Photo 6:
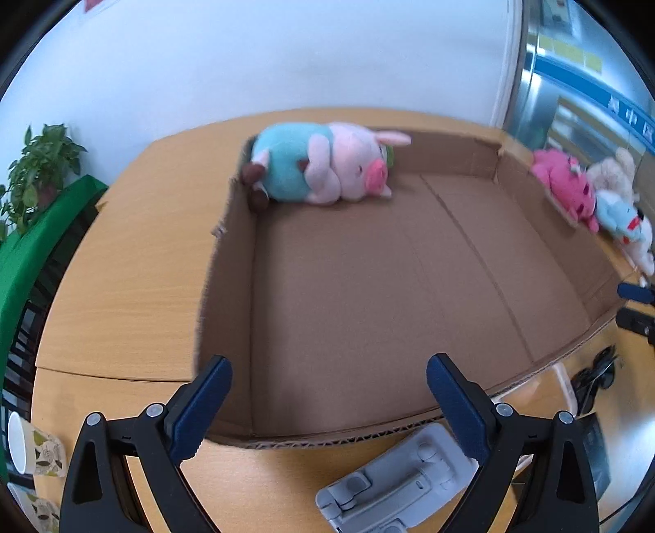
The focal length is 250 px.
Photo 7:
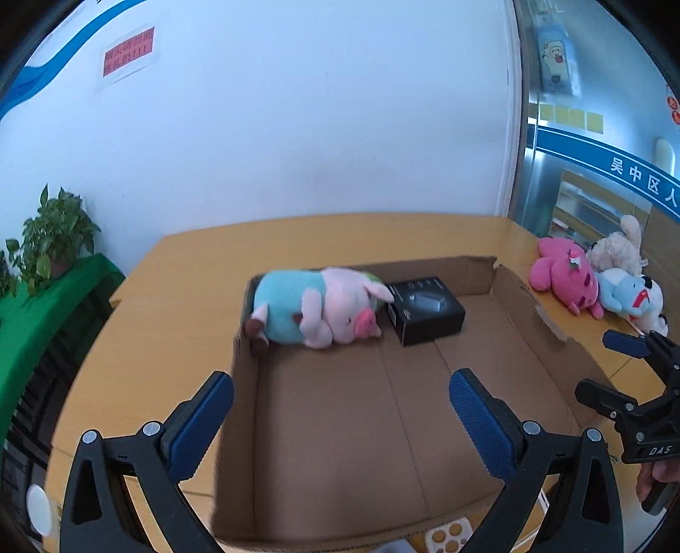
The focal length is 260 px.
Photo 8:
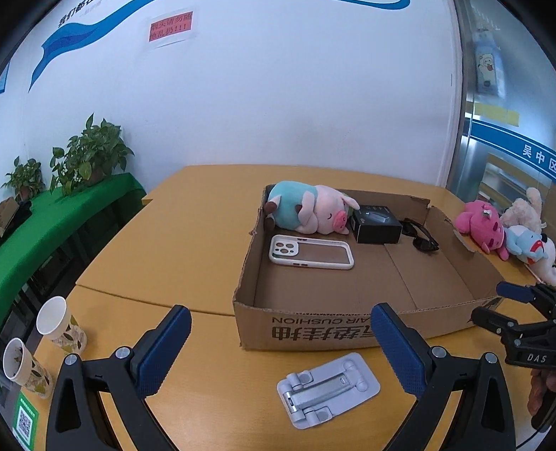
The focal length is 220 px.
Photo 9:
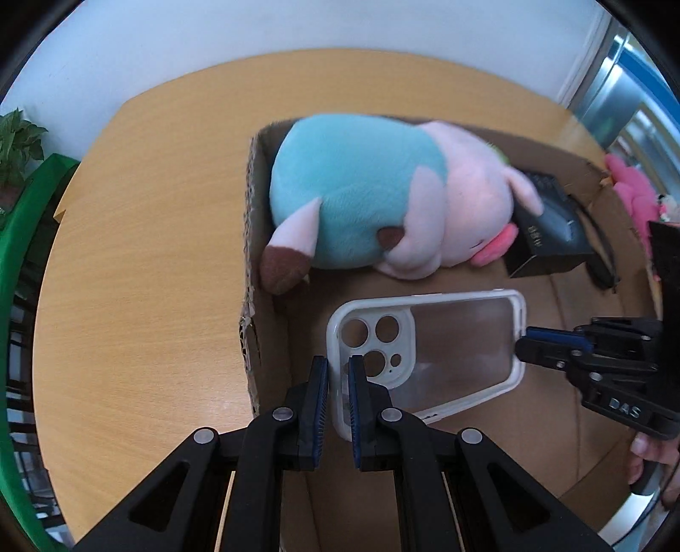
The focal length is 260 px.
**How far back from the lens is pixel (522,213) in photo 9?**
~6.2 inches

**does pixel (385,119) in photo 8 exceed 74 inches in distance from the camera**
no

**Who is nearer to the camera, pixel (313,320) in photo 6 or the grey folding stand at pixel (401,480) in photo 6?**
the grey folding stand at pixel (401,480) in photo 6

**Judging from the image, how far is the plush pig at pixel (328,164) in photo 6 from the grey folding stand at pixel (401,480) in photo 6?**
~11.5 inches

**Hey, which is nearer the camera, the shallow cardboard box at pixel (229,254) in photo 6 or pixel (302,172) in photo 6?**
the shallow cardboard box at pixel (229,254) in photo 6

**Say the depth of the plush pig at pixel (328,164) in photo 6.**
~9.9 inches

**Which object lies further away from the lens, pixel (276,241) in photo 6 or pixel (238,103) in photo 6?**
pixel (238,103) in photo 6

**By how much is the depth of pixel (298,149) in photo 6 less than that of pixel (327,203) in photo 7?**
23.0 inches

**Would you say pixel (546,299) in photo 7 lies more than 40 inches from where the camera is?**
no

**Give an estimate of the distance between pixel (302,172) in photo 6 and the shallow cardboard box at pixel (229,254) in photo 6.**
~5.2 inches

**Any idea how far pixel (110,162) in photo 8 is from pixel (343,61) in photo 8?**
~44.1 inches

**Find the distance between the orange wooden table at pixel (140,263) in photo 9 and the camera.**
~7.0 inches

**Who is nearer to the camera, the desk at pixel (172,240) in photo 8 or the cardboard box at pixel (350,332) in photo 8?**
the cardboard box

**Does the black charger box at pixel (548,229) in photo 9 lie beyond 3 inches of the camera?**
yes

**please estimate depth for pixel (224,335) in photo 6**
~5.8 inches

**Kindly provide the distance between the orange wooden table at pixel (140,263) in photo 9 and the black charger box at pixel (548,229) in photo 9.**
~13.5 inches

